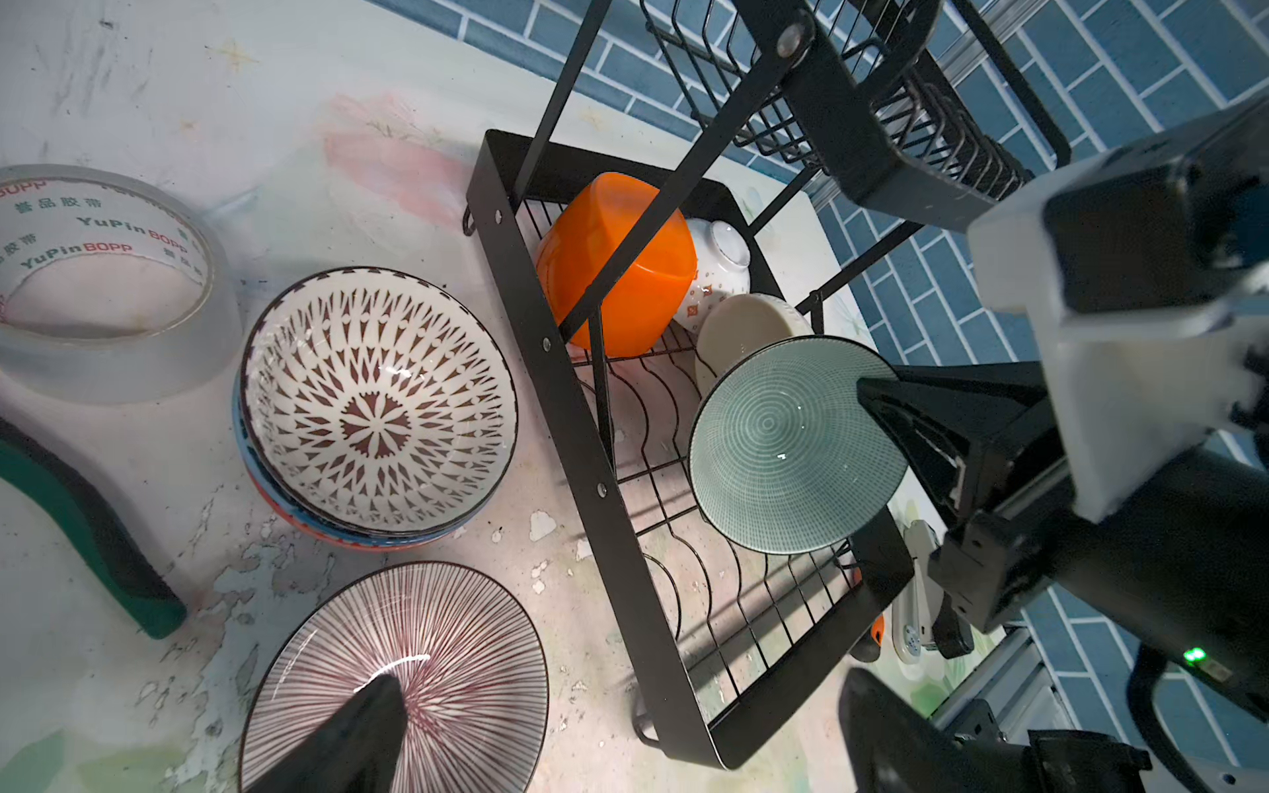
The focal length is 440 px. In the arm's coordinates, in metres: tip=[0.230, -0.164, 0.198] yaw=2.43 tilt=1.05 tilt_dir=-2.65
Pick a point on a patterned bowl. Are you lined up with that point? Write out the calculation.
Patterned bowl: at (377, 392)
Where the gripper would land if lowered vertically: (426, 687)
Error right in the picture ≈ -0.056 m
Error up in the picture ≈ 0.129 m
Picture right, in the arm's axes = (cos(yaw), sin(yaw)) = (cos(2.43), sin(2.43)) = (-0.757, 0.653)
Picture up, in the arm's axes = (-sin(yaw), cos(yaw)) = (-0.653, -0.757)
Move = error right × picture right + error up × picture up = -0.056 × (-0.757, 0.653) + 0.129 × (-0.653, -0.757) = (-0.042, -0.134) m
Goal = tip + move = (0.230, -0.164) + (-0.042, -0.134) = (0.188, -0.298) m
Length of the move = √((-0.042)² + (-0.134)²) = 0.140 m
Lined up (within 0.02 m)? 0.140 ≥ 0.02, so no
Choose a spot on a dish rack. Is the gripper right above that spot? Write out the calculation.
Dish rack: at (737, 623)
Where the gripper would land if lowered vertically: (426, 687)
Error right in the picture ≈ 0.234 m
Error up in the picture ≈ 0.039 m
Picture right, in the arm's axes = (cos(yaw), sin(yaw)) = (cos(2.43), sin(2.43)) = (-0.757, 0.653)
Picture up, in the arm's axes = (-sin(yaw), cos(yaw)) = (-0.653, -0.757)
Move = error right × picture right + error up × picture up = 0.234 × (-0.757, 0.653) + 0.039 × (-0.653, -0.757) = (-0.203, 0.123) m
Goal = tip + move = (0.230, -0.164) + (-0.203, 0.123) = (0.027, -0.041) m
Length of the move = √((-0.203)² + 0.123²) = 0.237 m
Lined up (within 0.02 m)? 0.237 ≥ 0.02, so no
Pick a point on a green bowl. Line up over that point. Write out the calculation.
Green bowl: at (795, 466)
Where the gripper would land if lowered vertically: (426, 687)
Error right in the picture ≈ 0.166 m
Error up in the picture ≈ 0.108 m
Picture right, in the arm's axes = (cos(yaw), sin(yaw)) = (cos(2.43), sin(2.43)) = (-0.757, 0.653)
Picture up, in the arm's axes = (-sin(yaw), cos(yaw)) = (-0.653, -0.757)
Move = error right × picture right + error up × picture up = 0.166 × (-0.757, 0.653) + 0.108 × (-0.653, -0.757) = (-0.196, 0.027) m
Goal = tip + move = (0.230, -0.164) + (-0.196, 0.027) = (0.034, -0.137) m
Length of the move = √((-0.196)² + 0.027²) = 0.198 m
Already lined up (within 0.02 m)? 0.198 ≥ 0.02, so no
